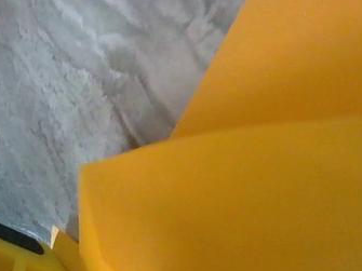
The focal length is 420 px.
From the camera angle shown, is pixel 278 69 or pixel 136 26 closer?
pixel 278 69

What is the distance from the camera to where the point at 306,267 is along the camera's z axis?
0.078m

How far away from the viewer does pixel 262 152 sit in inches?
3.18

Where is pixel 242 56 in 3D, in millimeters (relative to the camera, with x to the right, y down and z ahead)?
(12, -15, 86)

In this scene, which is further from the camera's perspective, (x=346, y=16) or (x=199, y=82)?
(x=199, y=82)

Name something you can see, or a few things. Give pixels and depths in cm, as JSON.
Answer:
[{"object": "paper", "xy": [304, 226], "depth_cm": 7.8}]

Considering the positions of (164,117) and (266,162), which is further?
(164,117)

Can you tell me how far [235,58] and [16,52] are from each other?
77mm

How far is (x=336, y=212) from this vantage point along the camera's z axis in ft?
0.245

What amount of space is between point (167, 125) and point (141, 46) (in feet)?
0.065

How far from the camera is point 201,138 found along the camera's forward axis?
0.287 ft

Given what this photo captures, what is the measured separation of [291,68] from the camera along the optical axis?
0.080 metres

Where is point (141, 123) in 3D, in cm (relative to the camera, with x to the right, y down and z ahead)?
(-1.0, -0.3, 10.6)

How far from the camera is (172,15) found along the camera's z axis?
9.6cm

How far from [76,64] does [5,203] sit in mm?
68

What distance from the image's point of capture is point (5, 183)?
149mm

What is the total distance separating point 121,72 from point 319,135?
5.3 centimetres

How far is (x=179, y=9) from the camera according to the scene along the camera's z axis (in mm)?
94
